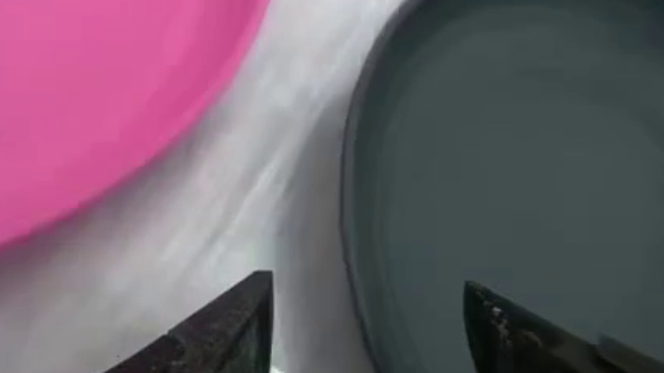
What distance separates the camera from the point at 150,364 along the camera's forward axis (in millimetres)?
65

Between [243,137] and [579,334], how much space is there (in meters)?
0.12

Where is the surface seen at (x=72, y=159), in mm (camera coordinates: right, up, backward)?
(-64, 7, -124)

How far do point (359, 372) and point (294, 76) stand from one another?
9.0cm

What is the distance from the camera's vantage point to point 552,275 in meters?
0.16

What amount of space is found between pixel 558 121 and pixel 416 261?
3.07 inches

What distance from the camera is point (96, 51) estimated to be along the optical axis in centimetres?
13.7

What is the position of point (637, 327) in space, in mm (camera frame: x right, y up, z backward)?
(96, -45, -163)

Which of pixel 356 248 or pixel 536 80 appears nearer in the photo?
pixel 356 248

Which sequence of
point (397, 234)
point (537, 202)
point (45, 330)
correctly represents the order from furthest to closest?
point (537, 202) → point (397, 234) → point (45, 330)

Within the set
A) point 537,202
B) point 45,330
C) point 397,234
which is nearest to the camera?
point 45,330

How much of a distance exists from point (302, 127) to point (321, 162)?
0.041ft

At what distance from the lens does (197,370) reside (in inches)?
2.51

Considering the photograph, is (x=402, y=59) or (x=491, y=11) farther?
(x=491, y=11)

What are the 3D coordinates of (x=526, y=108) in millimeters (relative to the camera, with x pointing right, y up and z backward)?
(66, 26, -178)

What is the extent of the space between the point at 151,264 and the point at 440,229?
0.08 m

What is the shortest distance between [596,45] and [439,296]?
118mm

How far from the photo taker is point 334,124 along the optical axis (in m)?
0.16

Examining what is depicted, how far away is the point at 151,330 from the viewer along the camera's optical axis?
0.12 meters

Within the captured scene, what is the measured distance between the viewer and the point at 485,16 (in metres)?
0.18

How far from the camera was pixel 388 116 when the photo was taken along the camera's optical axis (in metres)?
0.16

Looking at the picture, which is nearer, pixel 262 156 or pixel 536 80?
pixel 262 156

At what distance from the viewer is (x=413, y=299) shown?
14.1 cm
